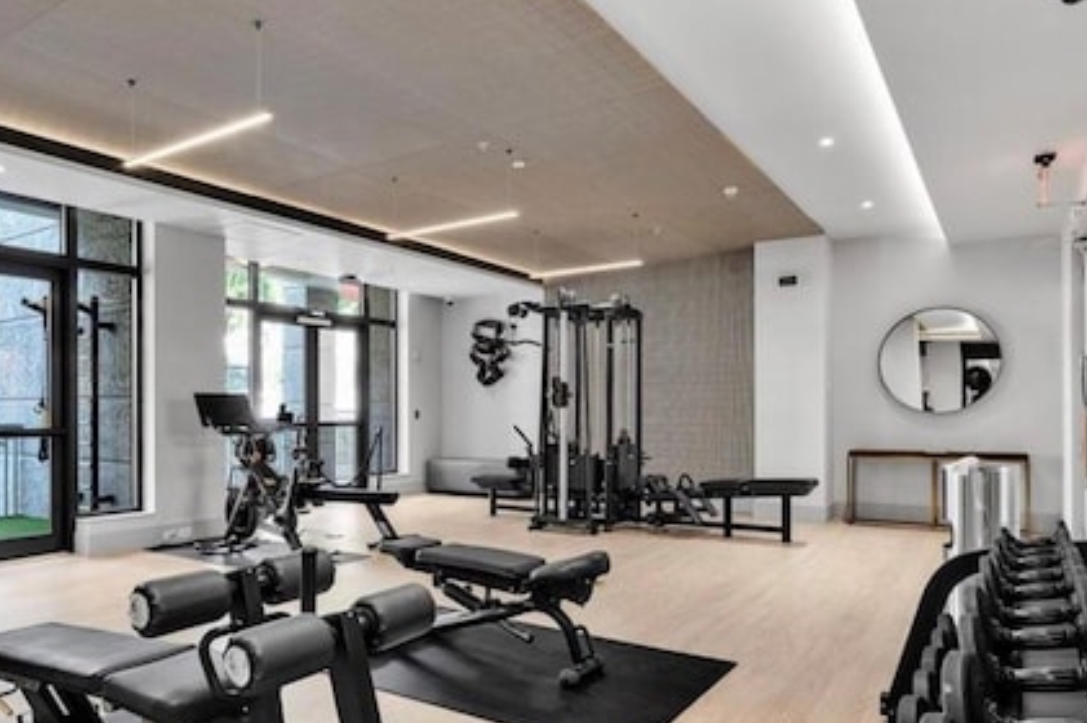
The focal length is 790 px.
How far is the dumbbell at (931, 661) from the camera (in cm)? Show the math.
Endpoints: (954, 620), (921, 702)
Physical span ≈ 15.6 cm
Span in pixels = √((954 - 921)² + (702 - 620)²) = 88 px
Depth = focal length · physical span / span in pixels = 790 · 15.6 / 88 = 140.0 cm
